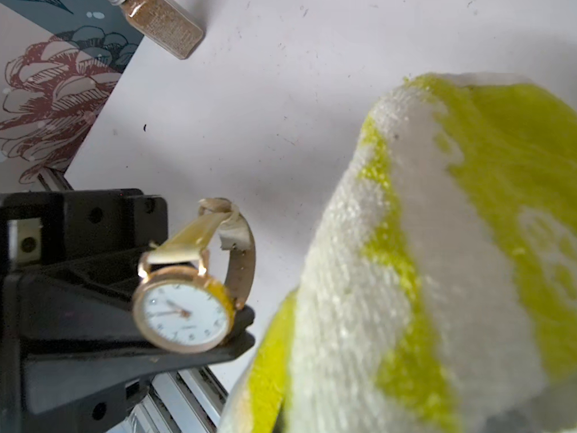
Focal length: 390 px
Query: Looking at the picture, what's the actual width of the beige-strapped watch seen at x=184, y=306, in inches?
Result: 1.2 in
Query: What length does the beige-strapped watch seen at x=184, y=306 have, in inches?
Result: 2.3 in
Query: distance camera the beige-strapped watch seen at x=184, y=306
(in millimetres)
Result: 120 mm
